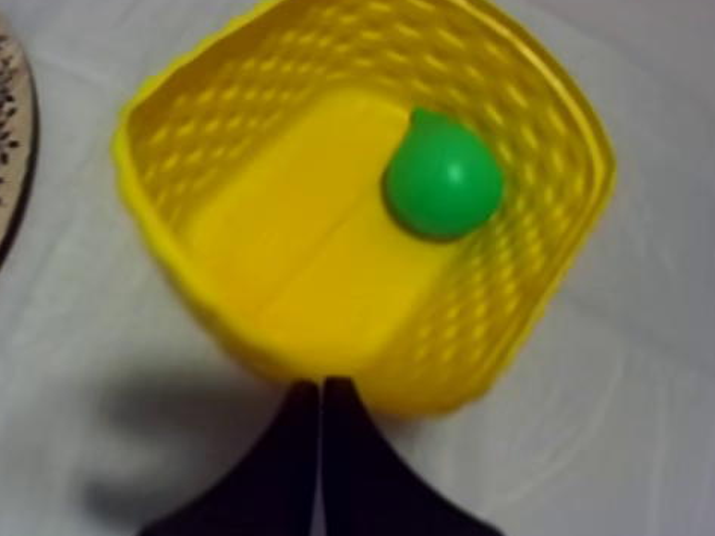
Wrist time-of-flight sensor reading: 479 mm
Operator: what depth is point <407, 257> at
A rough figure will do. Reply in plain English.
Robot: The depth of point <407, 257> is 33 cm.
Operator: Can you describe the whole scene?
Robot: A yellow basket with textured sides sits on a whitish surface and holds one shiny green object with a small pointed tip. Part of a light, round-edged item with dark speckles shows at the left edge. The dark jaws of a gripper reach in from the bottom, and the image is somewhat blurry.
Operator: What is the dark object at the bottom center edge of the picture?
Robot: The gripper's jaws
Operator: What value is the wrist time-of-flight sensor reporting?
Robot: 479 mm
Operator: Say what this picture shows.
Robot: A yellow plastic basket with a rounded green object inside sits on a pale surface, with dark gripper jaws in front of it.
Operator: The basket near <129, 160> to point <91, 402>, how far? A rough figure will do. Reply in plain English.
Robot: The straight-line distance between the basket near <129, 160> and point <91, 402> is 13 cm.
